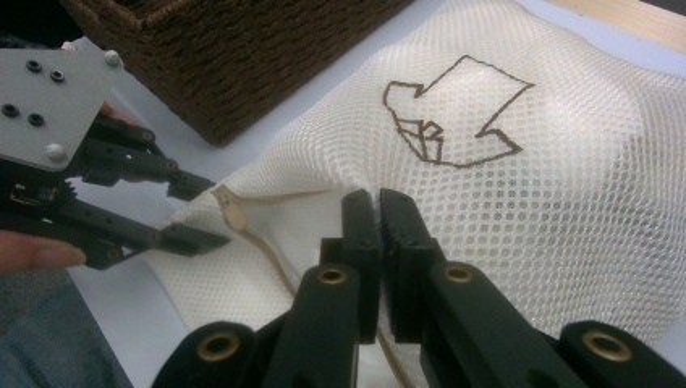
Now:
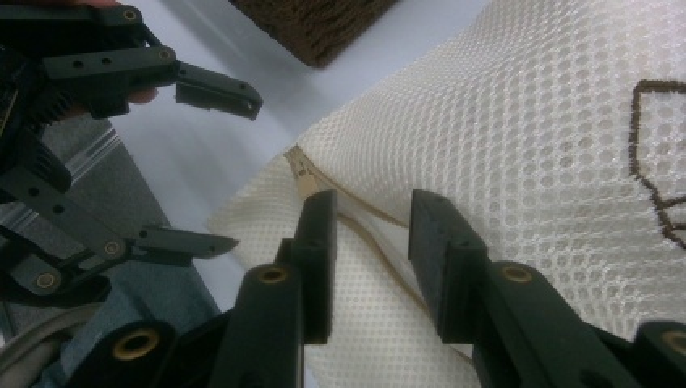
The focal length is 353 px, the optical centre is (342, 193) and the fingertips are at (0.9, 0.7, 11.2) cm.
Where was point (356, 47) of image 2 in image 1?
[250, 132]
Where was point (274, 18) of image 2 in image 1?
[183, 108]
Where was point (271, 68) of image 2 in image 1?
[180, 145]
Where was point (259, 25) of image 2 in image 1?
[173, 111]
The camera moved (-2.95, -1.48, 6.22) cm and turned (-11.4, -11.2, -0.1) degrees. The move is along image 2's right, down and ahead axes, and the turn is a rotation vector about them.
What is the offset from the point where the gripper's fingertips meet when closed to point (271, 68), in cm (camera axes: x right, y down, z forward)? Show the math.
In image 1: (180, 145)
Lens distortion: small
Without the rotation = (180, 145) rotated by (11.4, 11.2, 0.1) degrees = (252, 76)
Disparity in x = 252 - 271 = -19 px
Pixels from centre = 252 - 342 = -90 px
Depth = (focal length * move right - pixels from centre * move ahead) / disparity = (353 * (-2.95) - (-90) * 6.22) / (-19) = (-1041.35 - (-559.8)) / (-19) = -481.55 / (-19) = 25.3 cm
Right of the camera = (x - centre x) * depth / focal length = (271 - 342) * 25.3 / 353 = -5.1 cm
Down from the camera = (y - centre y) * depth / focal length = (68 - 193) * 25.3 / 353 = -9.0 cm
From the fingertips = (right, down, depth) - fingertips = (-5.1, -9.0, 25.3) - (0.9, 0.7, 11.2) = (-6.0, -9.7, 14.1) cm
If I closed now, would that point be between the fingertips? no
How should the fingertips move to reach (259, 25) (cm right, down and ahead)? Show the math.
In image 1: (173, 111)
Lens distortion: small, but the parallax is too slight for a reliable depth
Depth: about 25.9 cm
Right of the camera: about -6.1 cm
Down from the camera: about -12.5 cm
From the fingertips = (right, down, depth) - fingertips = (-6.1, -12.5, 25.9) - (0.9, 0.7, 11.2) = (-7.0, -13.2, 14.7) cm
If I closed now, would that point be between the fingertips? no
